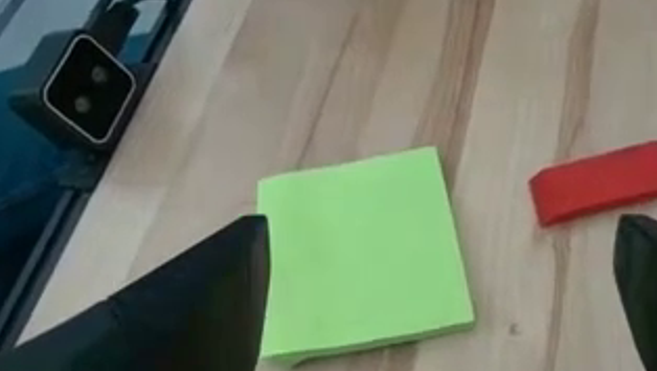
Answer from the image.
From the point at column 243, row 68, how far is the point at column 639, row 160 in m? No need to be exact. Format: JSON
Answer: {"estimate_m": 0.20}
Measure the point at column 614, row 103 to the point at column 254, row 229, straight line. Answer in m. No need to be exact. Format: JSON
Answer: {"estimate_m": 0.20}
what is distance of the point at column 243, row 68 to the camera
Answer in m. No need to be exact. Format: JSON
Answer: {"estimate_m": 0.35}
